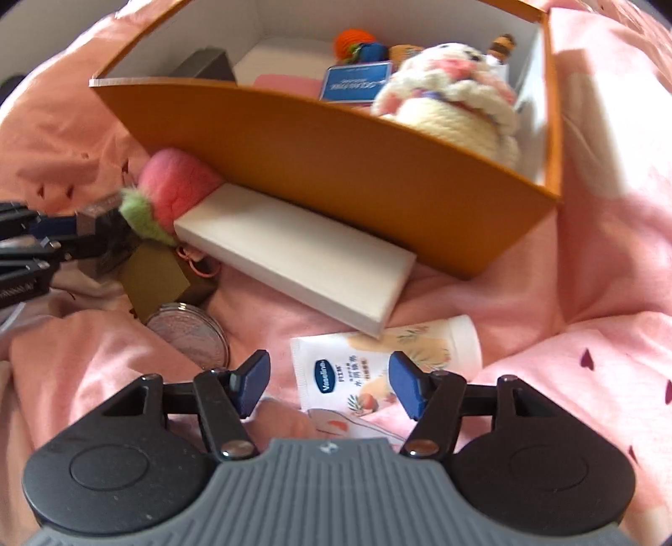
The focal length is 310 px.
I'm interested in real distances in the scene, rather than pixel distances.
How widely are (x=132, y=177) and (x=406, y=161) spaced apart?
0.938 ft

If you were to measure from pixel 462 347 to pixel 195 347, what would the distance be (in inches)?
7.11

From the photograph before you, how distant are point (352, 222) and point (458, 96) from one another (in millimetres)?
107

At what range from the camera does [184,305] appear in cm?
20.8

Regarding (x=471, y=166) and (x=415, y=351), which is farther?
(x=415, y=351)

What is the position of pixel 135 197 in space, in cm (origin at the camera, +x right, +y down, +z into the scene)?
(-14.0, -6.1, 18.8)

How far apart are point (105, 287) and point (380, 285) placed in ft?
0.72

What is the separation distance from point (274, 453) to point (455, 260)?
0.530 feet

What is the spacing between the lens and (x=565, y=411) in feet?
0.20

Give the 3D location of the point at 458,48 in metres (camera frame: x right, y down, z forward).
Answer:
(0.079, -0.145, 0.143)

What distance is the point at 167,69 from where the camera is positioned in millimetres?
207

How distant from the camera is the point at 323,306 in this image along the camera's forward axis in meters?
0.18

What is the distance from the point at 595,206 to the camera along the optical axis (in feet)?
0.46

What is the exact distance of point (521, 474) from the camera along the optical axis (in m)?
0.04

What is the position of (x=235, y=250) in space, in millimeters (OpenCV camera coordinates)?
(-59, -20, 190)

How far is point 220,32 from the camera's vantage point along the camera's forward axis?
0.23 meters

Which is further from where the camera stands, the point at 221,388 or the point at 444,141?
the point at 444,141

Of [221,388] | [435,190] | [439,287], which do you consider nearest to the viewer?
[221,388]

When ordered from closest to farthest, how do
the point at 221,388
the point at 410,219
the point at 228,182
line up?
the point at 221,388 → the point at 410,219 → the point at 228,182

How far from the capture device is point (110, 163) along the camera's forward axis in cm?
25.8

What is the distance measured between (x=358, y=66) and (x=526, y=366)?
24.0 cm

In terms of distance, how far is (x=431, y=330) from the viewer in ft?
0.59

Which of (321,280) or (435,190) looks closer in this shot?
(435,190)
